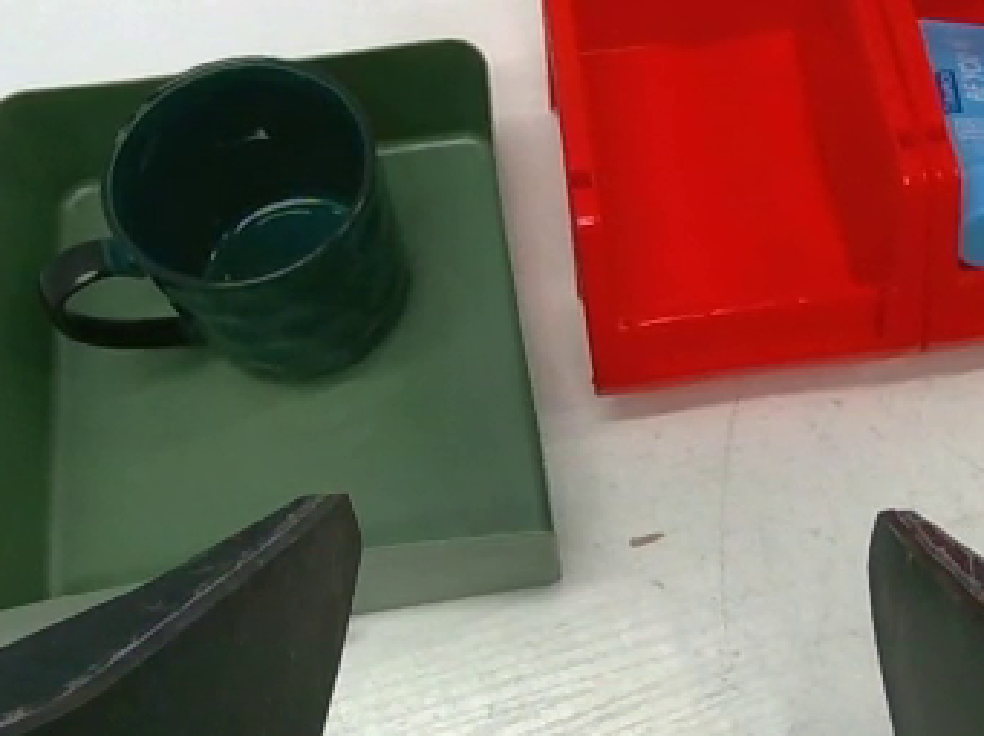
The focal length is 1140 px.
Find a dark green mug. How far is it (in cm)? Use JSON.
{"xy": [243, 200], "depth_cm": 43.2}
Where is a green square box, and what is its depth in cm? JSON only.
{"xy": [111, 466], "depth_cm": 41.3}
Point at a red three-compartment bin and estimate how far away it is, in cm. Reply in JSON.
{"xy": [757, 154], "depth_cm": 46.5}
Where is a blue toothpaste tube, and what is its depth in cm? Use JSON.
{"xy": [962, 53], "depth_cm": 45.9}
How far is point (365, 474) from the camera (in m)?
0.414
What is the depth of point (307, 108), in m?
0.395
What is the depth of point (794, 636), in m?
0.397
